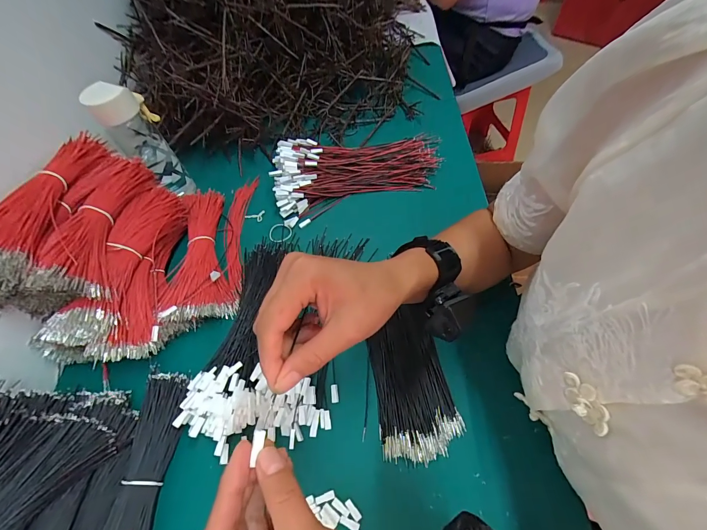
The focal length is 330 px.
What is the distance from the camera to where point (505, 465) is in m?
0.334

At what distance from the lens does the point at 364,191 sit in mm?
546

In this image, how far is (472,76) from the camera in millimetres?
1168

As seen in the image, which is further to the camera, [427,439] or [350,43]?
[350,43]

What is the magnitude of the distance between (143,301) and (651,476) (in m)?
0.503

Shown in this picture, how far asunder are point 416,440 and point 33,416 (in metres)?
0.374

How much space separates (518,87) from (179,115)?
1.162 meters

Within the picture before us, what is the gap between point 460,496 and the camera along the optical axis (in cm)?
32.5

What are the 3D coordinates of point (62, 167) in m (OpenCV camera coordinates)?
(-0.384, -0.128, 0.435)

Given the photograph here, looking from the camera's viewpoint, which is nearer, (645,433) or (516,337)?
(645,433)

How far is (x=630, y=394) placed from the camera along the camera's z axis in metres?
0.208

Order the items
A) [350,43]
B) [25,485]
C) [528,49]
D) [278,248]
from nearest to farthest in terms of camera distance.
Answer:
1. [25,485]
2. [278,248]
3. [350,43]
4. [528,49]

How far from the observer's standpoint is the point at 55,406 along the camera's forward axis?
0.344 metres

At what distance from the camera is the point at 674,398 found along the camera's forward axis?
7.32 inches

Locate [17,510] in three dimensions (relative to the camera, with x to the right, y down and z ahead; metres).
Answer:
(-0.287, 0.210, 0.281)

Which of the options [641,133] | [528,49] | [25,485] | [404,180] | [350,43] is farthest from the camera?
[528,49]

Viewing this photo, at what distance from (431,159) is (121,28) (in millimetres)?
550

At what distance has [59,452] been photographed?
31.3 cm

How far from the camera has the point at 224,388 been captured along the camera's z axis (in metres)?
0.372

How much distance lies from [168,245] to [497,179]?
105.9cm

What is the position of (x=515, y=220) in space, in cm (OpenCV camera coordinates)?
(16.4, -4.5, 33.2)

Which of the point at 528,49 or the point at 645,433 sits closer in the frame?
the point at 645,433

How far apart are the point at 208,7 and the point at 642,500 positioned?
29.39 inches
